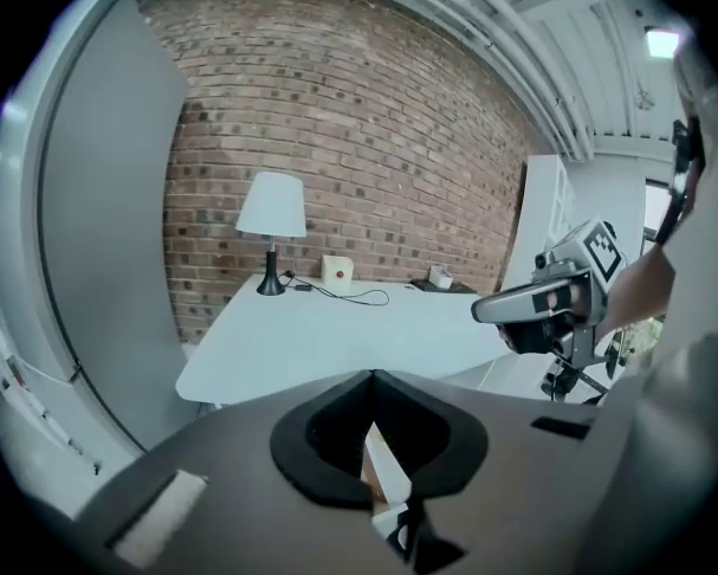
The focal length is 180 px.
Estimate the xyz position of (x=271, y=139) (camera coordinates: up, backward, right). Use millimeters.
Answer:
(579, -542, -352)

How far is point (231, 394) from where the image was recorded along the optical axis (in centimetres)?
21.6

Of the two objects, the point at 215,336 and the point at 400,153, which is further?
the point at 400,153

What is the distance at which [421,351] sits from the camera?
39.7 centimetres

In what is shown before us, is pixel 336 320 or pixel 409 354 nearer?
pixel 409 354

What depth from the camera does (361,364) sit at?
33.4cm

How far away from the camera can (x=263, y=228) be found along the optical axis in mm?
432

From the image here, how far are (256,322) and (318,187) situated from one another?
574 mm

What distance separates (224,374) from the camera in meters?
0.244

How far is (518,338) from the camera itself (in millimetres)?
163

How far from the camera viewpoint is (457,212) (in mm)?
932

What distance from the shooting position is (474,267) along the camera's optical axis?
3.759 ft

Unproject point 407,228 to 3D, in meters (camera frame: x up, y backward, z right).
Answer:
(0.301, -0.870, 0.247)

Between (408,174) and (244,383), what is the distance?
97.7 cm

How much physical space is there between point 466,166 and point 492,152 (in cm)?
33.3

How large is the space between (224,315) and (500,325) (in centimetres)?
55.7

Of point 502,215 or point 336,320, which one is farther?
point 502,215

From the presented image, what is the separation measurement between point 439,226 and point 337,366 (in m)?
0.925

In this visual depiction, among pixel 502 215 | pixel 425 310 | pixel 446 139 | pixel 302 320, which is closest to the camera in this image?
pixel 302 320

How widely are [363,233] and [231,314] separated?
62.1 centimetres

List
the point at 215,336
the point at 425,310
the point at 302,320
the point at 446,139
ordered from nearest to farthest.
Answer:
the point at 215,336 < the point at 302,320 < the point at 425,310 < the point at 446,139

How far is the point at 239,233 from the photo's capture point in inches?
25.20

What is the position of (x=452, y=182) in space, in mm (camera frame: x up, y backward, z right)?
(597, -851, 527)
